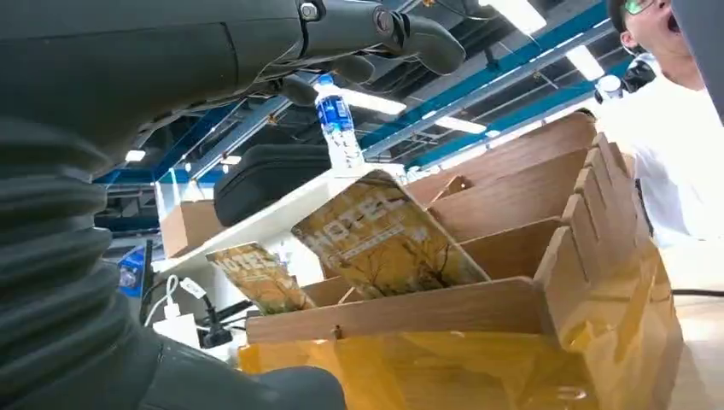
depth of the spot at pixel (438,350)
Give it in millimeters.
The depth is 131 millimeters.
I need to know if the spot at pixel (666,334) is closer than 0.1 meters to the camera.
no
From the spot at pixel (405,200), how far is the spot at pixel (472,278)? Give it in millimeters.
Approximately 38 millimeters.
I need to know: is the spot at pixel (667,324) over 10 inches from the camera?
no
